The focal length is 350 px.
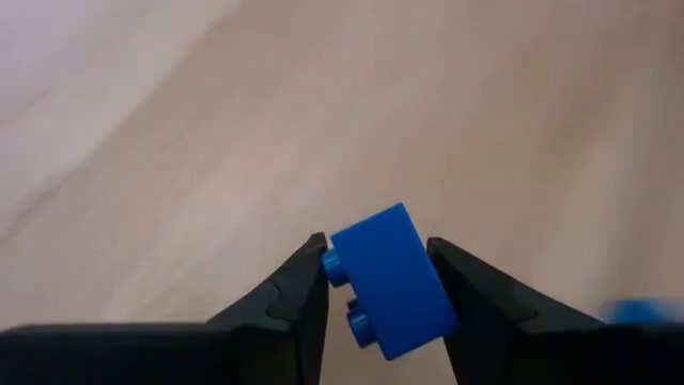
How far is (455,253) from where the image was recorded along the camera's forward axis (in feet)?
0.29

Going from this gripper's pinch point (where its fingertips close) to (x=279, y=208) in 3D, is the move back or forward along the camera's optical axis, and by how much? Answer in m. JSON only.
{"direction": "forward", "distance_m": 0.042}

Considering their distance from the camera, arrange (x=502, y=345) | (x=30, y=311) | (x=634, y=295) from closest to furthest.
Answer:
(x=502, y=345)
(x=30, y=311)
(x=634, y=295)

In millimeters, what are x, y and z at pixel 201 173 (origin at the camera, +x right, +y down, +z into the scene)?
(-62, -10, 150)

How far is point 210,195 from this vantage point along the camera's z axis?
0.15m

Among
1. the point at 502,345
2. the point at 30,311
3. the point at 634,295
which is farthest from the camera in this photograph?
the point at 634,295

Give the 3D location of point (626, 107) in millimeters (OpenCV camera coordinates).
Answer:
(158, -50, 191)

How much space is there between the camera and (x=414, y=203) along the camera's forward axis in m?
0.16

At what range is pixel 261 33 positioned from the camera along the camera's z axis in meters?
0.17

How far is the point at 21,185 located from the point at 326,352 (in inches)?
5.53

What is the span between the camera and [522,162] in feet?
0.57

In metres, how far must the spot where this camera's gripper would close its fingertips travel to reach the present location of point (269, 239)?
0.06

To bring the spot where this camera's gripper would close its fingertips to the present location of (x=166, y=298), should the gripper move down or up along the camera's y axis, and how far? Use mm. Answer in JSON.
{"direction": "down", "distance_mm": 21}

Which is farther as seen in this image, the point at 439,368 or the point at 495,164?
the point at 495,164

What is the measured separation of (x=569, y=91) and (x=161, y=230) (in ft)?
0.71

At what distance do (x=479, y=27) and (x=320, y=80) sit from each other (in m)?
0.10

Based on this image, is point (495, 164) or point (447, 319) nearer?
point (447, 319)

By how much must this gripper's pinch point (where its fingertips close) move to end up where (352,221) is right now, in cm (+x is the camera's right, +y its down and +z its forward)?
(-0.7, -0.8, 4.4)

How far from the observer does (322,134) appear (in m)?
0.16

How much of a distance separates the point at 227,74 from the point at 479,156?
128 millimetres

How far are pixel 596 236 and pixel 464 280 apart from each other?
0.14 metres

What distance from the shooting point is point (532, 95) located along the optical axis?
18.4cm

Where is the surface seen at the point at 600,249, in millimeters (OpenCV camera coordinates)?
(125, 26, 167)

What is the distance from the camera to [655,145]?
0.615 ft

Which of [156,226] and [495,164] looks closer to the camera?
[156,226]

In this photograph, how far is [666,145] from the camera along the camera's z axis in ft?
0.62
